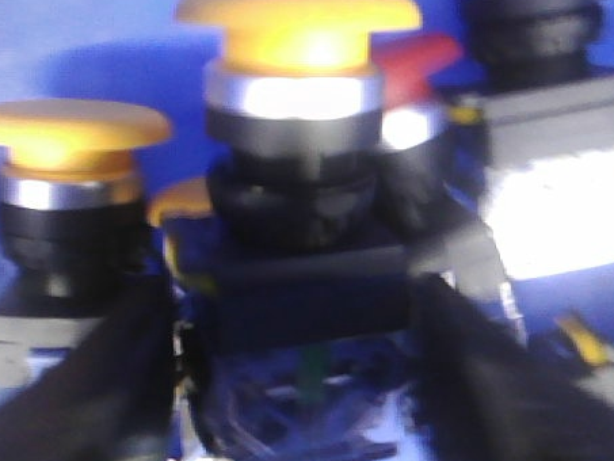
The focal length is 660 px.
Which is farther away in this picture, the yellow button seen at (298,23) or the spot at (185,454)?
[1] the yellow button seen at (298,23)
[2] the spot at (185,454)
[2]

Estimate depth: the spot at (361,19).
[1] 4in
[2] 2in
[3] 6in
[1]

Tell me the distance between the yellow button seen at (298,23) and the spot at (477,75). Round it.
3in

How far into the scene is the spot at (157,454), counting from the camera?
[1] 4in
[2] 2in
[1]

Distance of the spot at (142,395) from the lens?
[1] 4in
[2] 16in
[3] 8in
[1]

